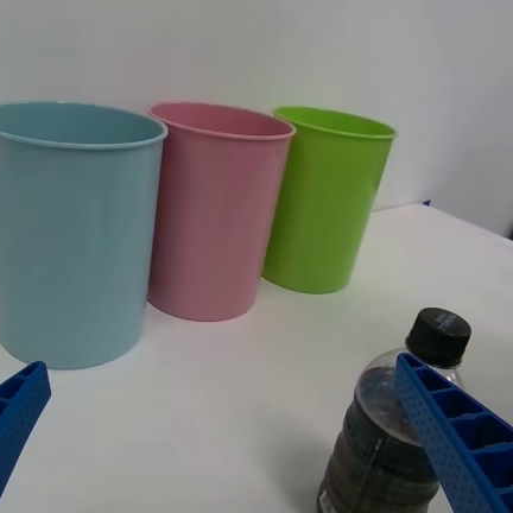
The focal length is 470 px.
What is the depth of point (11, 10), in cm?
43.8
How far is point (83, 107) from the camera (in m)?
0.47
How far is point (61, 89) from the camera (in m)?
0.49
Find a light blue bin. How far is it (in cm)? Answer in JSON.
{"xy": [63, 229], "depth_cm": 36.7}
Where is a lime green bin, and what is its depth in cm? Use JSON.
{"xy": [325, 196], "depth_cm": 56.7}
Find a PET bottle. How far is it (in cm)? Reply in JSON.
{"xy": [392, 445], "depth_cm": 27.3}
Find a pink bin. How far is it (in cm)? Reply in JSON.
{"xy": [214, 209], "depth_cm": 47.4}
